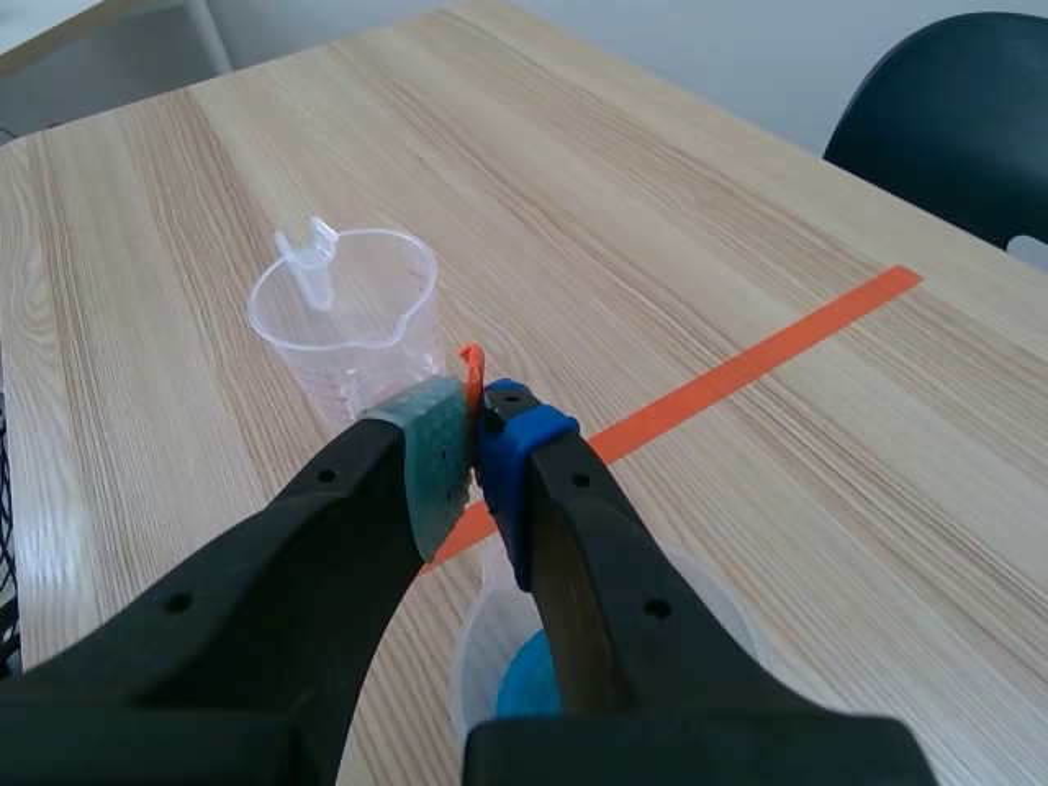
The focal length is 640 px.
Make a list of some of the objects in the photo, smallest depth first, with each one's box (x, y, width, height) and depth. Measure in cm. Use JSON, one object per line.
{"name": "blue round object", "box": [496, 630, 64, 89], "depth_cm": 25.4}
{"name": "clear plastic bowl", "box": [447, 535, 318, 215], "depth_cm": 28.9}
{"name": "orange tape strip", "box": [427, 267, 495, 301], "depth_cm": 36.4}
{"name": "clear plastic measuring cup", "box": [247, 218, 198, 214], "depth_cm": 36.9}
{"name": "dark green chair", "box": [825, 13, 223, 236], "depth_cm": 49.6}

